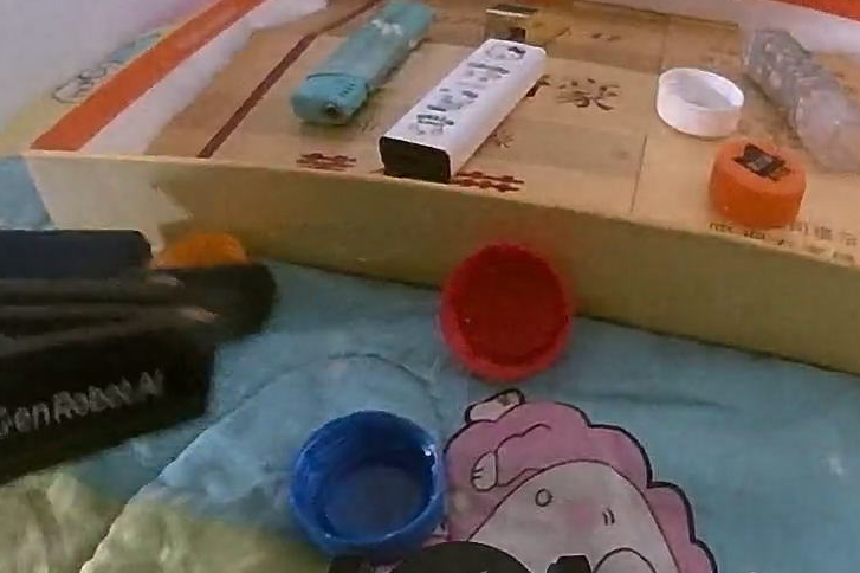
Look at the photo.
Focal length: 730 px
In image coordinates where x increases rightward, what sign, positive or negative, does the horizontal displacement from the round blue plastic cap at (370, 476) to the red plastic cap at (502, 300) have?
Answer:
positive
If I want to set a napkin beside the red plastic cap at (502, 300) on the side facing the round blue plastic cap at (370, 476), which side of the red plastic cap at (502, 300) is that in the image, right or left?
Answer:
left
